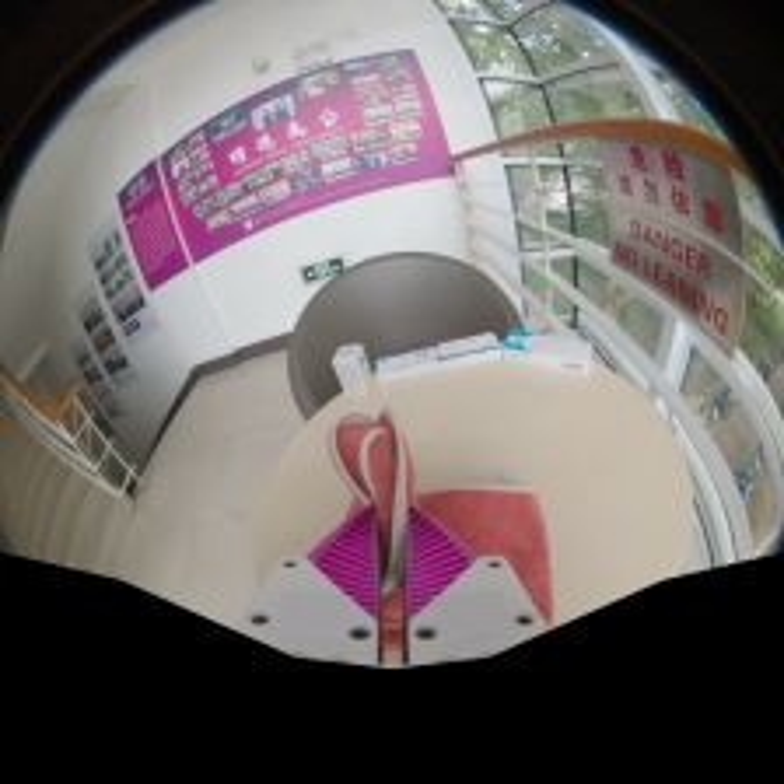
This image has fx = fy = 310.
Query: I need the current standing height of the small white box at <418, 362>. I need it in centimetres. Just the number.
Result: 2.2
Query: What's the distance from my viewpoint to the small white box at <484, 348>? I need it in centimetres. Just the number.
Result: 50.6
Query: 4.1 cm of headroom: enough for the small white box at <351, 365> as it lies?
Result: No.
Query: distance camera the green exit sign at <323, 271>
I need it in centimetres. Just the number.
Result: 217.3
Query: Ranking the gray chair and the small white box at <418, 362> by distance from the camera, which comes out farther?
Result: gray chair
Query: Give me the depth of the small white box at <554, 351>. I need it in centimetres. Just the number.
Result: 44.8
